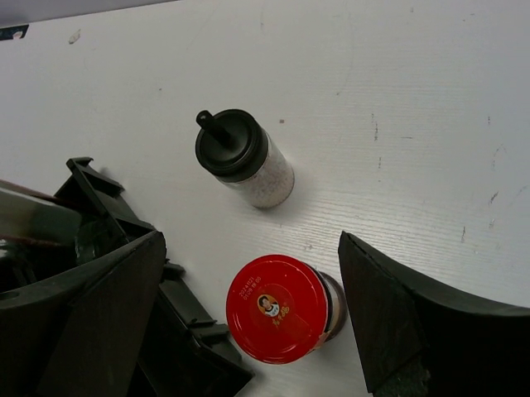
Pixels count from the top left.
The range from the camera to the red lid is 8 in.
